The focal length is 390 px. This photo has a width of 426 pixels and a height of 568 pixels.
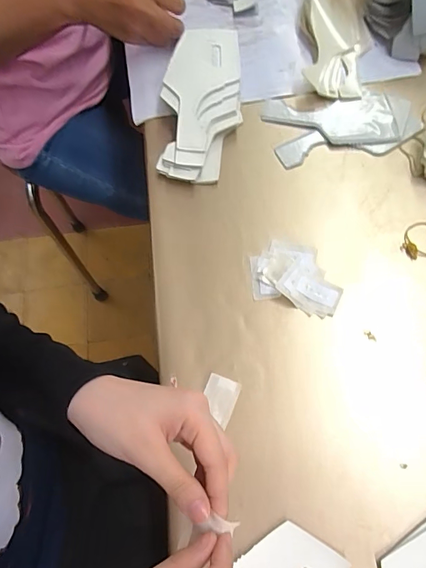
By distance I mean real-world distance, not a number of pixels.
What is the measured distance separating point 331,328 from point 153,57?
17.21 inches

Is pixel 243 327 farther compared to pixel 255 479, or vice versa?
pixel 243 327

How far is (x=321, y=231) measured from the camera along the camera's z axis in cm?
45.6

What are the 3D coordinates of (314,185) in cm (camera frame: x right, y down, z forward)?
(12.6, -10.8, 48.5)

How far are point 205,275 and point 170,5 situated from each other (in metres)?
0.344

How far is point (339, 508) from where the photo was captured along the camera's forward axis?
0.318 metres

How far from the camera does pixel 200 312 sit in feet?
1.403

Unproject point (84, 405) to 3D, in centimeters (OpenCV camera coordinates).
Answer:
(-7.7, 7.9, 24.1)

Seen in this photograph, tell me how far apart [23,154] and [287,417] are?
2.104ft

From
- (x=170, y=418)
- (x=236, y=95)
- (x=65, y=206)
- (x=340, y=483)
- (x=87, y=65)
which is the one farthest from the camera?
(x=65, y=206)

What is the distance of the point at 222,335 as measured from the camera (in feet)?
1.352

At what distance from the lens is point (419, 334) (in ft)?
1.279

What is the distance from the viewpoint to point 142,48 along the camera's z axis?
1.944 ft

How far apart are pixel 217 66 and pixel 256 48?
89 mm

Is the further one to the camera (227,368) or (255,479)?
(227,368)

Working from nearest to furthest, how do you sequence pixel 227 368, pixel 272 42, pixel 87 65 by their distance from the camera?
pixel 227 368 < pixel 272 42 < pixel 87 65

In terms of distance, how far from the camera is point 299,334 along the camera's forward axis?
1.327 ft

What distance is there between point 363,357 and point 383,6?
0.464 m

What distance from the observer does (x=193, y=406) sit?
0.804ft

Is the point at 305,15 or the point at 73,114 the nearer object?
the point at 305,15

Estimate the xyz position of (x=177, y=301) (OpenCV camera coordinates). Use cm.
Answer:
(-3.4, 2.8, 43.9)

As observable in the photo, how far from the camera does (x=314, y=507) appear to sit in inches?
12.66

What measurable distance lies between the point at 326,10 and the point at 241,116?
19.7cm
